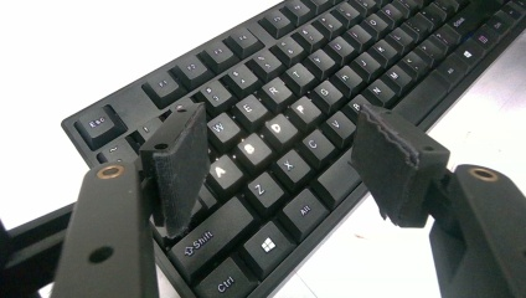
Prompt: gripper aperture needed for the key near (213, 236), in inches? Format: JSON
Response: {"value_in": 0.6}

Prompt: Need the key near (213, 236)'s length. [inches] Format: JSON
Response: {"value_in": 1.5}

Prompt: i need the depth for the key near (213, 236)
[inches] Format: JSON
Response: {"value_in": 4.6}

